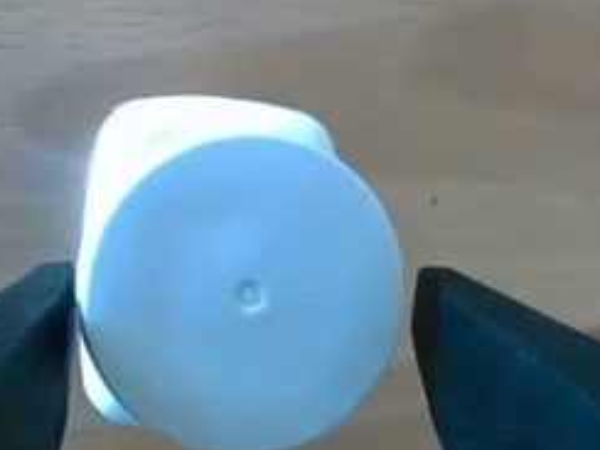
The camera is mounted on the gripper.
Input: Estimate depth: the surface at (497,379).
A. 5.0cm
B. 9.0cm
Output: B
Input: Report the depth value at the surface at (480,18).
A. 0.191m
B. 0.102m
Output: A
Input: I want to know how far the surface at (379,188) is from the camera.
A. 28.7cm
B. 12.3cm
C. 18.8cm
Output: C
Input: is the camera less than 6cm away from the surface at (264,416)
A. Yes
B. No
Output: B
